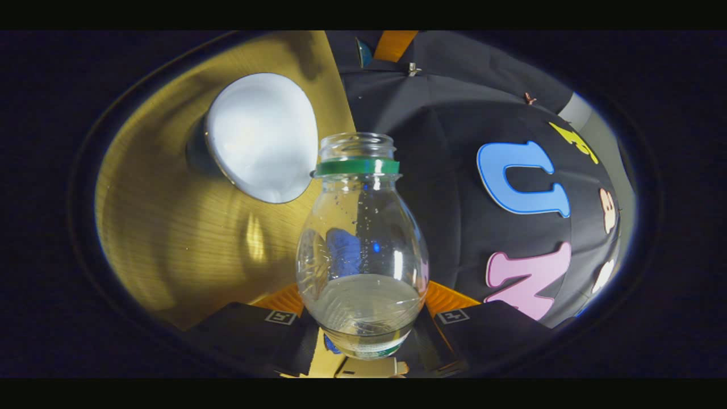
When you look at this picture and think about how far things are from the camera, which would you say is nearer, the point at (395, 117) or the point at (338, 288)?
point at (338, 288)
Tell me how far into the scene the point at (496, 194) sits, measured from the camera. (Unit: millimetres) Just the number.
370
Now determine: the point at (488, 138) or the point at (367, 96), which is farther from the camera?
point at (367, 96)
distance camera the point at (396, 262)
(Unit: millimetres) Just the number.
74
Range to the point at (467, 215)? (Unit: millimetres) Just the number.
421
